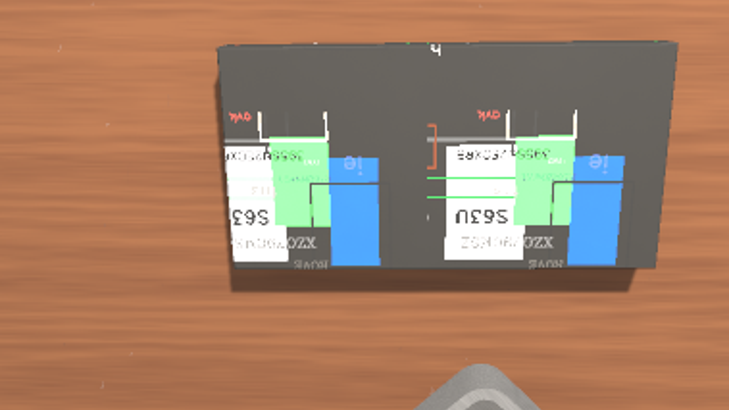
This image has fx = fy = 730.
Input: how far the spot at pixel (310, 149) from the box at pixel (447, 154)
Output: Close to 2.5 inches.
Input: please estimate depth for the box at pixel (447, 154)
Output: Maybe 13.1 inches.
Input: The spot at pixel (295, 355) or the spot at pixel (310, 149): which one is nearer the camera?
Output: The spot at pixel (310, 149), by the look of it.
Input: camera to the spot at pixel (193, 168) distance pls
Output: Somewhere near 14.3 inches.
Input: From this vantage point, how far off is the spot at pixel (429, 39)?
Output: Close to 13.4 inches.
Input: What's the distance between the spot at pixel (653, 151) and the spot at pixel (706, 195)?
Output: Best guess: 2.0 inches.
